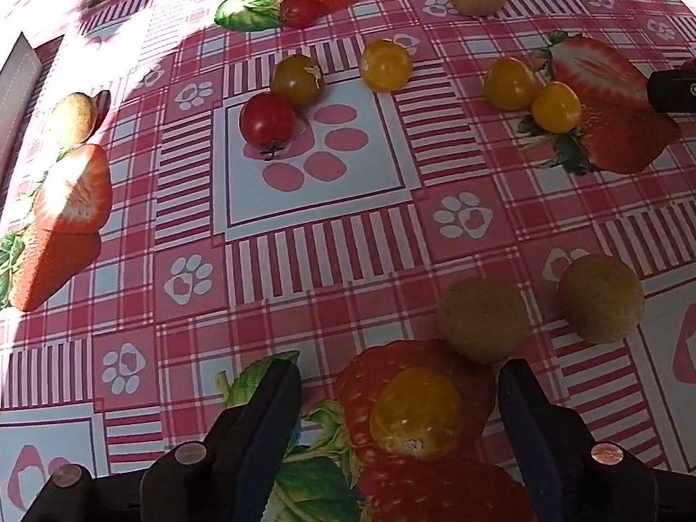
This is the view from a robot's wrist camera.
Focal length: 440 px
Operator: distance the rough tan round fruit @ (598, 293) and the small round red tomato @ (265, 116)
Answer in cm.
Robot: The Euclidean distance from the rough tan round fruit @ (598, 293) to the small round red tomato @ (265, 116) measures 12.5 cm.
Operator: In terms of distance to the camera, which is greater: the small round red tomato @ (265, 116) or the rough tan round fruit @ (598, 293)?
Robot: Comparing the rough tan round fruit @ (598, 293) and the small round red tomato @ (265, 116), the more distant object is the small round red tomato.
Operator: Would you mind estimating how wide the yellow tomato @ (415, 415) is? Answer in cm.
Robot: Measured across, the yellow tomato @ (415, 415) comes to 2.3 cm.
